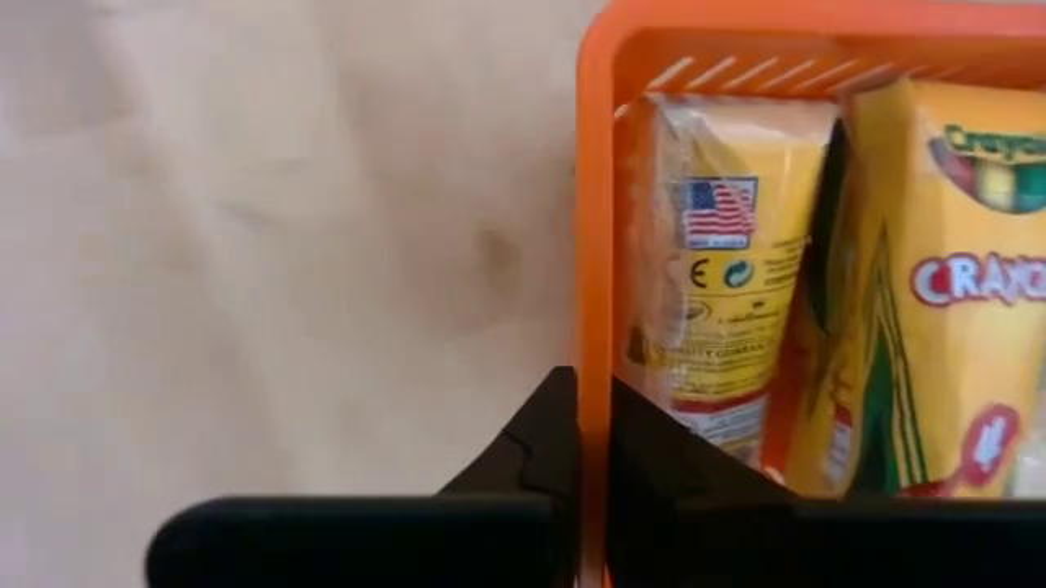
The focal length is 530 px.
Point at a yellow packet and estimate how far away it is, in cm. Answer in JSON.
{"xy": [728, 154], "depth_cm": 9.3}
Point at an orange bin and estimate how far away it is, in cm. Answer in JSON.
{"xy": [742, 48], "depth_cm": 8.2}
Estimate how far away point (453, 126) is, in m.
0.128
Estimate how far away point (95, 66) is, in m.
0.119
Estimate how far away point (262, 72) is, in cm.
12.2
